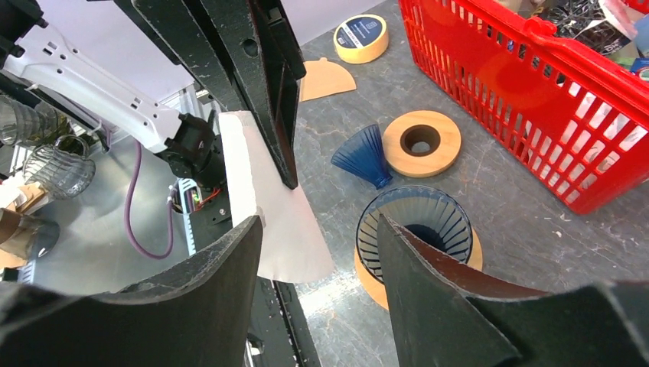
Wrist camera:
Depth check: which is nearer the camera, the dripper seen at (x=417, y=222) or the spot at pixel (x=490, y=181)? The dripper seen at (x=417, y=222)
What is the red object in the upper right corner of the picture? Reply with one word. Basket
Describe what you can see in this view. Your two dark gripper fingers reach in from the bottom over a scuffed grey surface, where a ribbed, clear-blue cup-like object sits on a tan ring near a smaller blue ribbed cone and a tan ring-shaped roll. A red plastic basket holding assorted items is at the upper right, and a yellow roll of tape lies near the top. On the left, another robot arm in white and black, with a black gripper and a pale piece at its jaws, extends over the workspace, with wire baskets behind it.
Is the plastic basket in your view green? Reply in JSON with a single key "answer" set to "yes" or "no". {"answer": "no"}
